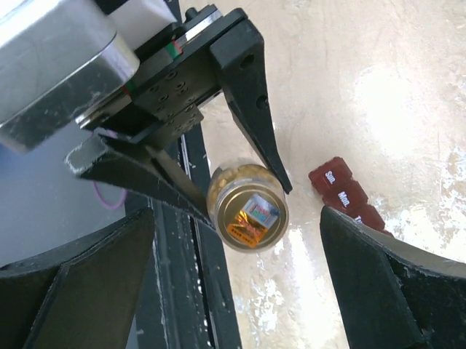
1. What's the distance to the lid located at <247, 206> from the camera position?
~149 mm.
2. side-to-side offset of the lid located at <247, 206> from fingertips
6 mm right.
